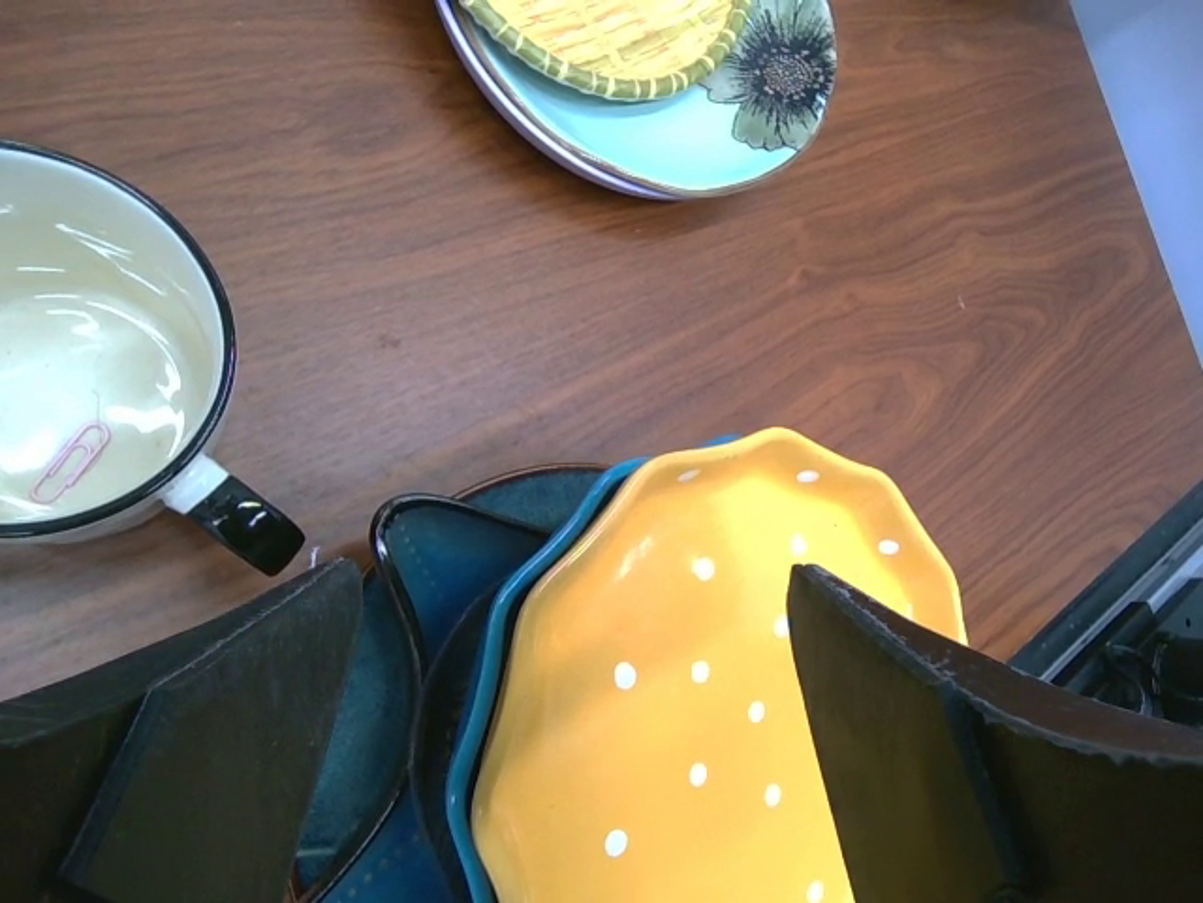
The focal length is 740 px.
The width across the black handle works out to 14 millimeters.
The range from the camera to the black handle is 187 millimeters.
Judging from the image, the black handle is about 27 millimeters long.
